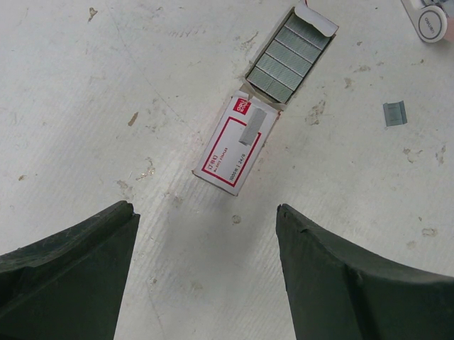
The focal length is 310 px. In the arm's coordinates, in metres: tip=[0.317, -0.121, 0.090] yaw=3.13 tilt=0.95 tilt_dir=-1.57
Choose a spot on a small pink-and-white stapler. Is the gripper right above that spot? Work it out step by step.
Small pink-and-white stapler: pixel (453, 20)
Where the gripper would land: (209, 203)
Offset right in the image ≈ 0.169 m
Offset up in the image ≈ 0.129 m
Image right, in the arm's axes = (cos(yaw), sin(yaw)) = (cos(3.13), sin(3.13)) = (-1.000, 0.012)
Image up, in the arm's axes = (-sin(yaw), cos(yaw)) = (-0.012, -1.000)
Move = offset right × image right + offset up × image up = 0.169 × (-1.000, 0.012) + 0.129 × (-0.012, -1.000) = (-0.171, -0.127) m
Target = tip + move = (0.317, -0.121) + (-0.171, -0.127) = (0.146, -0.248) m
Distance to move = √((-0.171)² + (-0.127)²) = 0.213 m
Lined up (within 0.02 m)? 0.213 ≥ 0.02, so no
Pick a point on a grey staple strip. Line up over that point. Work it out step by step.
Grey staple strip: pixel (257, 120)
Where the gripper would land: (209, 203)
Offset right in the image ≈ 0.032 m
Offset up in the image ≈ 0.059 m
Image right, in the arm's axes = (cos(yaw), sin(yaw)) = (cos(3.13), sin(3.13)) = (-1.000, 0.012)
Image up, in the arm's axes = (-sin(yaw), cos(yaw)) = (-0.012, -1.000)
Move = offset right × image right + offset up × image up = 0.032 × (-1.000, 0.012) + 0.059 × (-0.012, -1.000) = (-0.033, -0.059) m
Target = tip + move = (0.317, -0.121) + (-0.033, -0.059) = (0.284, -0.180) m
Distance to move = √((-0.033)² + (-0.059)²) = 0.068 m
Lined up already (within 0.02 m)? 0.068 ≥ 0.02, so no
